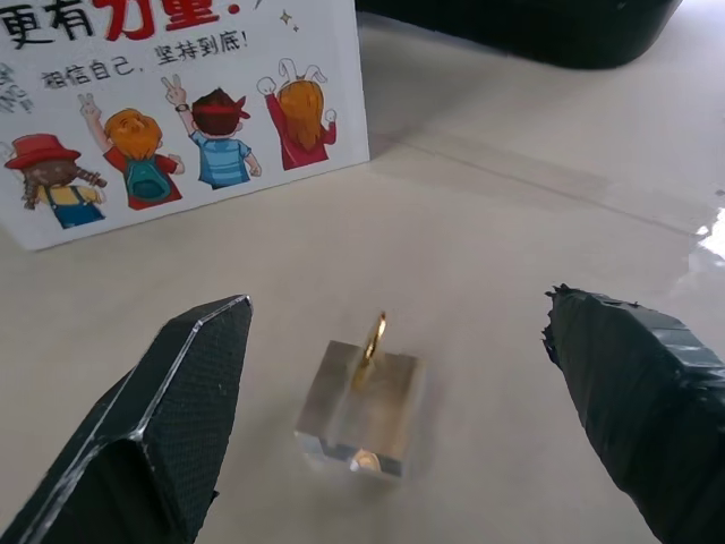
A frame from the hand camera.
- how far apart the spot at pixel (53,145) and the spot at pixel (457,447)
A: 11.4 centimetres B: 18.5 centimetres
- B
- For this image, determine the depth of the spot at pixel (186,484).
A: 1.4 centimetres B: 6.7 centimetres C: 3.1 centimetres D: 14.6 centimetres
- B
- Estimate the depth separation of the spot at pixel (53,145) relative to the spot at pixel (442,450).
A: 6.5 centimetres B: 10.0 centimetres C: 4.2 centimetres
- C
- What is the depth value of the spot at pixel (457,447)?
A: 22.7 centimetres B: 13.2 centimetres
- B
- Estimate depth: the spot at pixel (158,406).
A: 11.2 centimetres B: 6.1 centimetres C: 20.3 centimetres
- B
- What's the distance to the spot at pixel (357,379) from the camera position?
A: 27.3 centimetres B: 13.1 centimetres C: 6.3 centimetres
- B
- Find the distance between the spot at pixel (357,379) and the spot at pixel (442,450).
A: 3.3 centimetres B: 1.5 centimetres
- A
